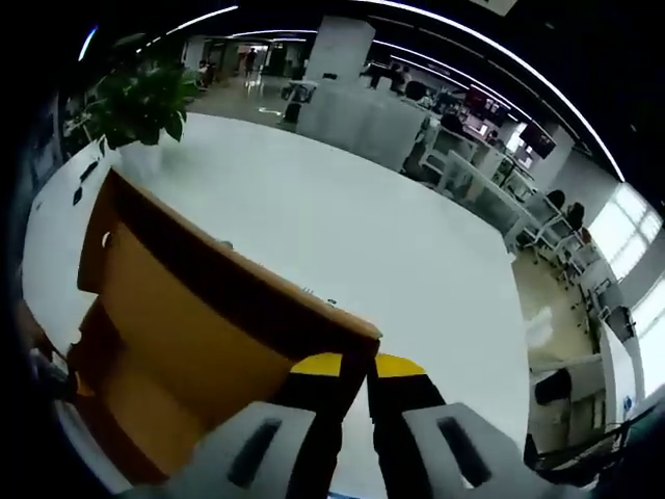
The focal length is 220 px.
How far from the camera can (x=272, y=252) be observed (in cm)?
37.1

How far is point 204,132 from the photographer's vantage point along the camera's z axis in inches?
24.80

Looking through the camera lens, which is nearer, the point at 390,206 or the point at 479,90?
the point at 390,206

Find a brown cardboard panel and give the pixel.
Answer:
(197,312)

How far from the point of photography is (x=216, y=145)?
57.6 cm

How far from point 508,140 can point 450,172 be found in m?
3.393

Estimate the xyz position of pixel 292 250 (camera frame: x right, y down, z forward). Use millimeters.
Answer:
(-99, -6, 386)

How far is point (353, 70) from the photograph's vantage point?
11.676 ft

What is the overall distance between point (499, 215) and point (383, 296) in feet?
2.252

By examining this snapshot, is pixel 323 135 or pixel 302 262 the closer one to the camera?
pixel 302 262

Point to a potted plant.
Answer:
[140, 105]

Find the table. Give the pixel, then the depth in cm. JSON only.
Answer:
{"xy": [343, 229], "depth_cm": 45.8}

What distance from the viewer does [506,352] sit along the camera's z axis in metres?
0.353

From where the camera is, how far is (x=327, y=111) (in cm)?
78.9

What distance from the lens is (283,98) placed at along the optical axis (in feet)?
11.021

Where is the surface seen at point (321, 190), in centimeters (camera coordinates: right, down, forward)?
(-6.5, -15.7, 53.2)

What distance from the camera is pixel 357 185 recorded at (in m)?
0.597

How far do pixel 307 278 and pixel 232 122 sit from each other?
2.797 ft

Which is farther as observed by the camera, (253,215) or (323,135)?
(323,135)

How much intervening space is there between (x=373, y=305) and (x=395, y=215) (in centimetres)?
27.6
